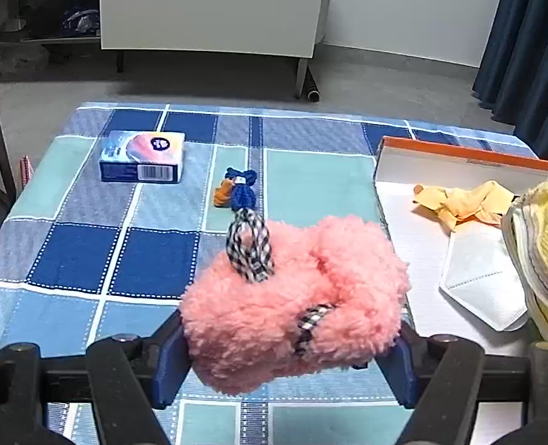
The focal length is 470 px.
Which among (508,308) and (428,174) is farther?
(428,174)

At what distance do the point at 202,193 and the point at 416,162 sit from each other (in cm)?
20.1

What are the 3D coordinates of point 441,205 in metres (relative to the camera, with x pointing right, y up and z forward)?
(0.145, 0.014, 0.390)

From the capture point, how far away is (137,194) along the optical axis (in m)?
0.40

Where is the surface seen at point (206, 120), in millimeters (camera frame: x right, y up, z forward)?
(-76, 115, 518)

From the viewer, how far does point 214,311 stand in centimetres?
11.9

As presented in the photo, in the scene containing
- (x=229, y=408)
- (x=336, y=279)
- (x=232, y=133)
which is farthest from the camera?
(x=232, y=133)

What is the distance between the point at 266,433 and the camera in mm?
246

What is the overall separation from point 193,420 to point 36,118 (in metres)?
1.27

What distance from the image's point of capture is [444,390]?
7.8 cm

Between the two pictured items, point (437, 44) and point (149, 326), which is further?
point (437, 44)

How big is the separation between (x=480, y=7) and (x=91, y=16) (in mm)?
1444

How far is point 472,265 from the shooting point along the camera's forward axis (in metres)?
0.34

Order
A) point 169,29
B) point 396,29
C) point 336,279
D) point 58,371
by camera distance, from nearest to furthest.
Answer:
point 58,371, point 336,279, point 169,29, point 396,29

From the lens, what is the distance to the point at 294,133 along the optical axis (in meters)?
0.51

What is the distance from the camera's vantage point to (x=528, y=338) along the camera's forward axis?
0.992ft

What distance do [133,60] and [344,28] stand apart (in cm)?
80.3

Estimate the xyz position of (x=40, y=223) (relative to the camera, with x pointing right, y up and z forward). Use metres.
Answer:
(-0.192, -0.002, 0.354)

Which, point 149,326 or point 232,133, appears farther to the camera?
point 232,133

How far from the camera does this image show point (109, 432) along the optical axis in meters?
0.07

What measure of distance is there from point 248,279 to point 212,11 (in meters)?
1.20

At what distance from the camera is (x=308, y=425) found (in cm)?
25.2

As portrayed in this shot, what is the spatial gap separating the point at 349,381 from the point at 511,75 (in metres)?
1.52
